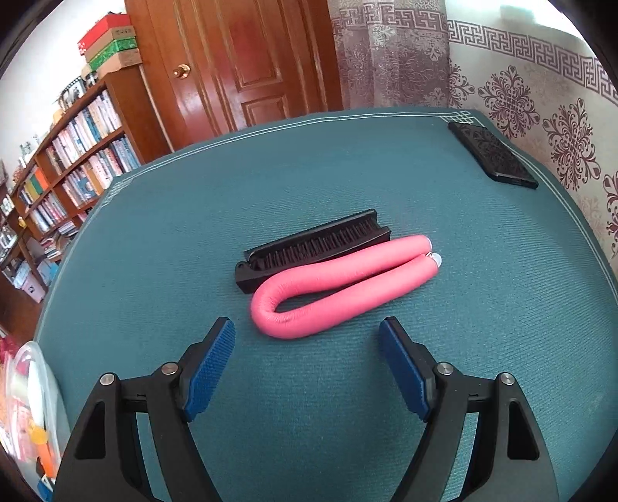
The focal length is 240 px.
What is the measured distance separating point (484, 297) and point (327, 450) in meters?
0.13

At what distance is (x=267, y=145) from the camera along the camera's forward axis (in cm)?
29.2

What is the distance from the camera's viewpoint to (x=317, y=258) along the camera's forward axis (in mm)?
136

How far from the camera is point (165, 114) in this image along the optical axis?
811 millimetres

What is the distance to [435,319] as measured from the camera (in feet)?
0.38

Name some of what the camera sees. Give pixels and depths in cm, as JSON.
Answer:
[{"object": "dark phone", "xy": [493, 154], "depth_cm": 19.9}, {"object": "black folding brush", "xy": [313, 246], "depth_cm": 14.6}, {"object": "pink foam roller", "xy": [343, 282], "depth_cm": 12.8}, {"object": "teal cloth", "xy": [309, 162], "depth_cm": 24.3}]

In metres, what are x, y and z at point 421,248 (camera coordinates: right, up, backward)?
(0.070, 0.005, -0.130)

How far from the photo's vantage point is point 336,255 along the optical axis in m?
0.14

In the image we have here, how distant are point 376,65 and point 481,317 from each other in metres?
0.43

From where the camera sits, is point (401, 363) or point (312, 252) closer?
point (401, 363)

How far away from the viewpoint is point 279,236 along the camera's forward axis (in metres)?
0.18

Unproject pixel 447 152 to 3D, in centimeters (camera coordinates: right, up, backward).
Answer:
(16.9, 12.5, -22.3)

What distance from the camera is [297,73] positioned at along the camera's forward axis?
745 mm

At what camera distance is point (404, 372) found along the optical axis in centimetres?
7.9

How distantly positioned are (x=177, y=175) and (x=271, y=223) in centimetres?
21.3

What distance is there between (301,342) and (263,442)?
2.37 inches

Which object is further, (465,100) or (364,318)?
(465,100)

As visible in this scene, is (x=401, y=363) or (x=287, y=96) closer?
(x=401, y=363)
